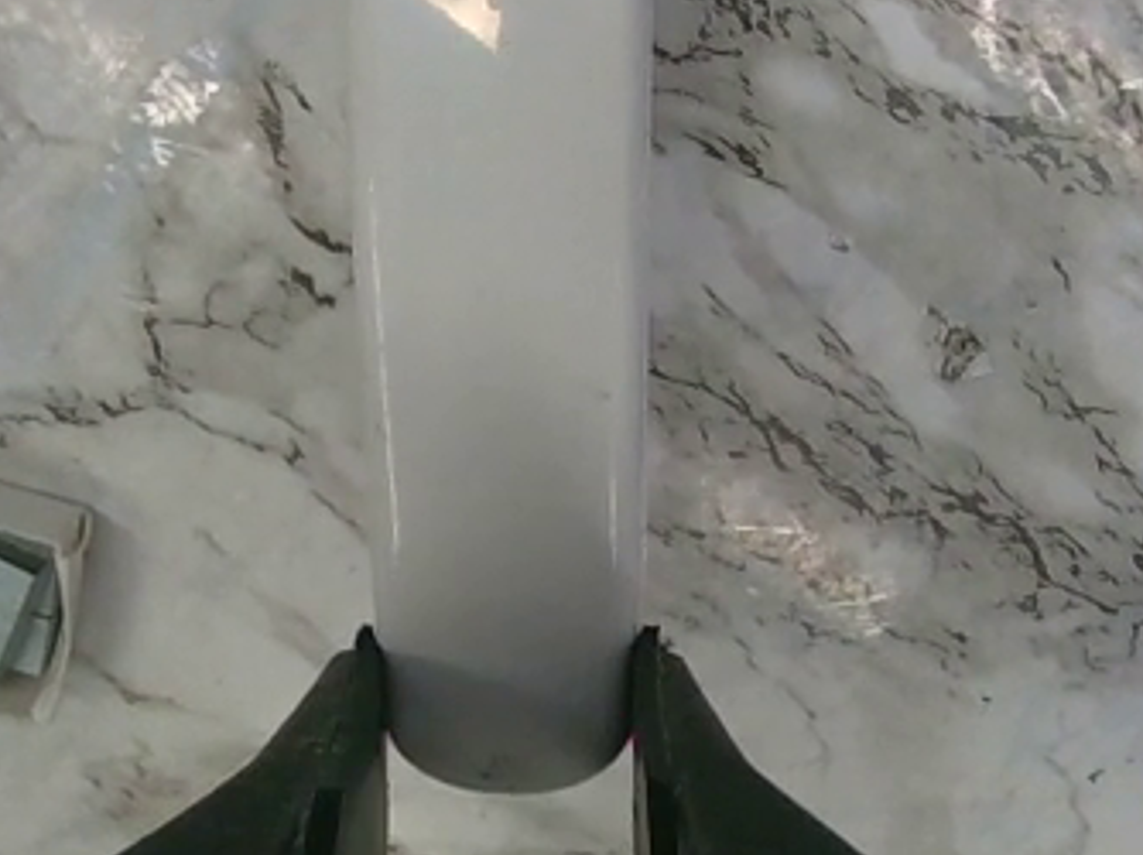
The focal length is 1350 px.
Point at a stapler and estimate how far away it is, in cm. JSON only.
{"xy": [497, 254], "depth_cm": 12.6}
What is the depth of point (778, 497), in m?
0.18
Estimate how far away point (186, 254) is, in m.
0.17
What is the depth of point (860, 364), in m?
0.17
